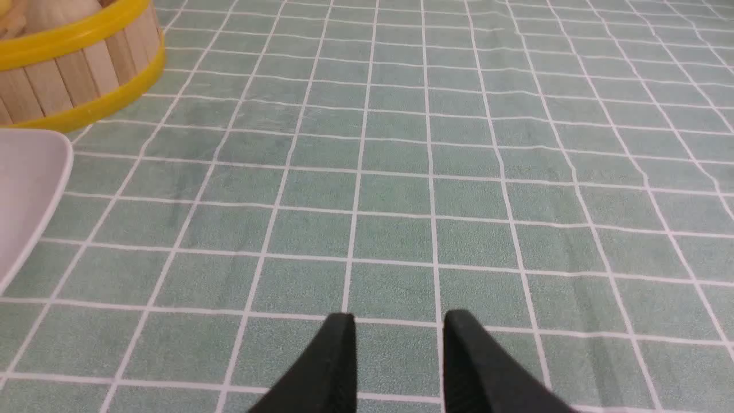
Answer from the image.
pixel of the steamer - <63, 74>
